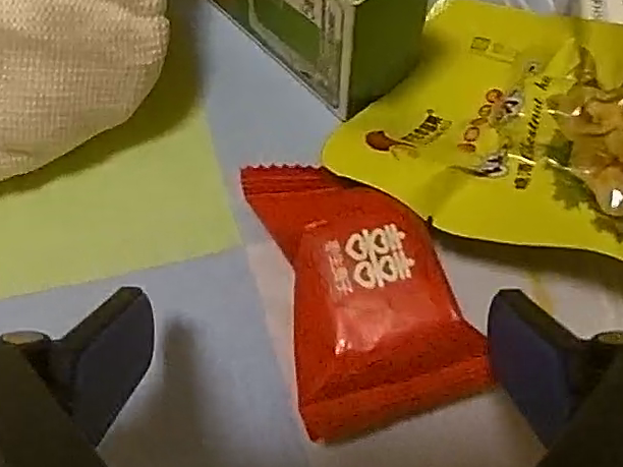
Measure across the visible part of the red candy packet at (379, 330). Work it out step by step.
Actual span: about 5.9 cm
Opposite edges: (340, 178), (403, 420)
Span in pixels = sqrt((403 - 340)^2 + (420 - 178)^2) = 250 px
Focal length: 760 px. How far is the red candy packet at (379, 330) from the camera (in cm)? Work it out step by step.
Depth = focal length * actual span / span in pixels = 760 * 5.9 / 250 = 17.9 cm
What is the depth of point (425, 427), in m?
0.175
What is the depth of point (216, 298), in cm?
18.9
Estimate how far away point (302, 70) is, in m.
0.213
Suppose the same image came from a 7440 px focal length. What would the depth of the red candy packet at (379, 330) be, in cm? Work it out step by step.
Depth = focal length * actual span / span in pixels = 7440 * 5.9 / 250 = 175.6 cm
